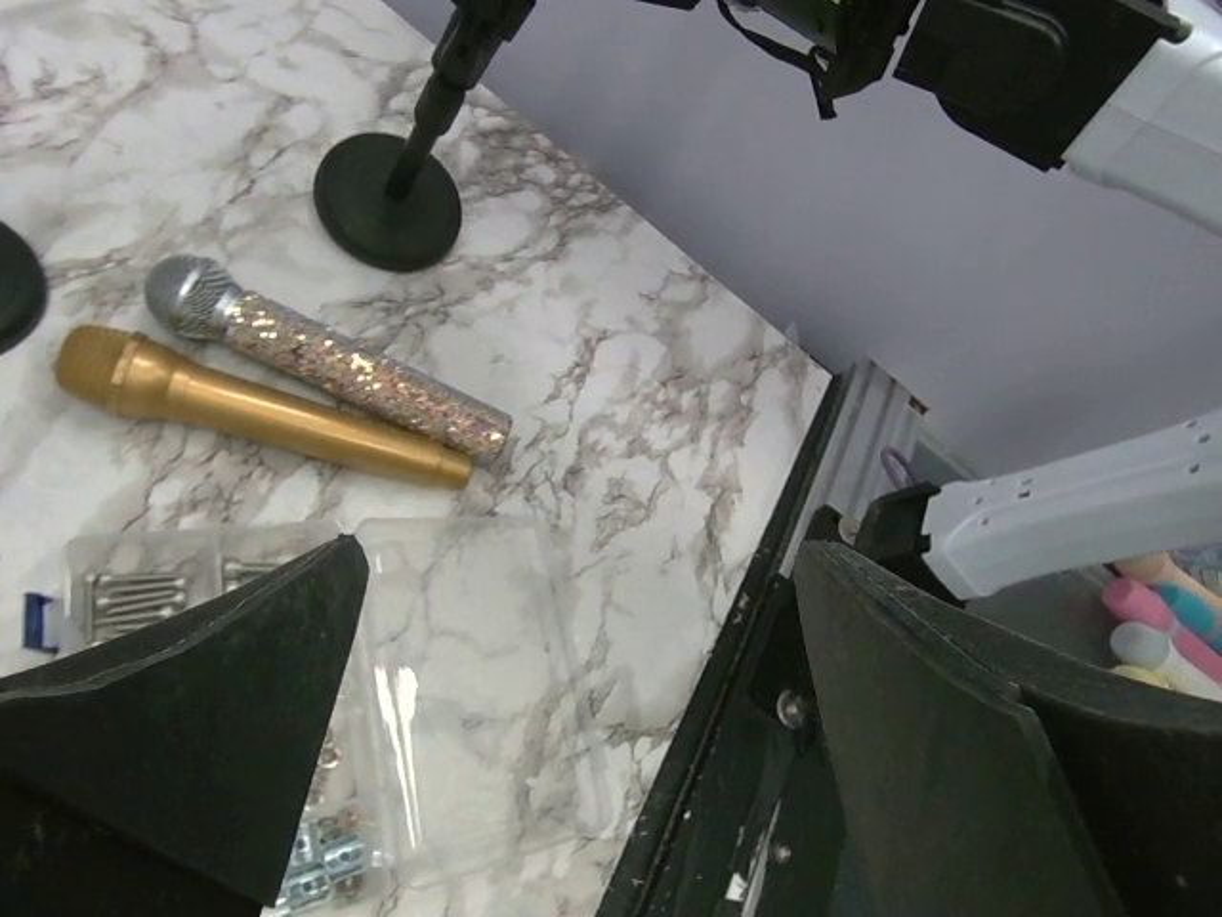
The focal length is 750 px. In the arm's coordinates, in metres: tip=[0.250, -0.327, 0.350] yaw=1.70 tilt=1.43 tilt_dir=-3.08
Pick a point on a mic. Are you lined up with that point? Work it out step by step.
Mic: at (193, 297)
Spot straight below the gripper: (337, 785)
Gap right in the image ≈ -0.138 m
Gap up in the image ≈ 0.252 m
Image right, in the arm's axes = (cos(yaw), sin(yaw)) = (cos(1.70), sin(1.70)) = (-0.129, 0.992)
Image up, in the arm's axes = (-sin(yaw), cos(yaw)) = (-0.992, -0.129)
Move = gap right × image right + gap up × image up = -0.138 × (-0.129, 0.992) + 0.252 × (-0.992, -0.129) = (-0.232, -0.169) m
Goal = tip + move = (0.250, -0.327) + (-0.232, -0.169) = (0.018, -0.496) m
Length of the move = √((-0.232)² + (-0.169)²) = 0.287 m
Lined up (within 0.02 m)? 0.287 ≥ 0.02, so no
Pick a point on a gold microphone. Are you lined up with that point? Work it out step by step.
Gold microphone: at (117, 371)
Spot straight below the gripper: (337, 785)
Gap right in the image ≈ -0.159 m
Gap up in the image ≈ 0.190 m
Image right, in the arm's axes = (cos(yaw), sin(yaw)) = (cos(1.70), sin(1.70)) = (-0.129, 0.992)
Image up, in the arm's axes = (-sin(yaw), cos(yaw)) = (-0.992, -0.129)
Move = gap right × image right + gap up × image up = -0.159 × (-0.129, 0.992) + 0.190 × (-0.992, -0.129) = (-0.168, -0.182) m
Goal = tip + move = (0.250, -0.327) + (-0.168, -0.182) = (0.082, -0.509) m
Length of the move = √((-0.168)² + (-0.182)²) = 0.248 m
Lined up (within 0.02 m)? 0.248 ≥ 0.02, so no
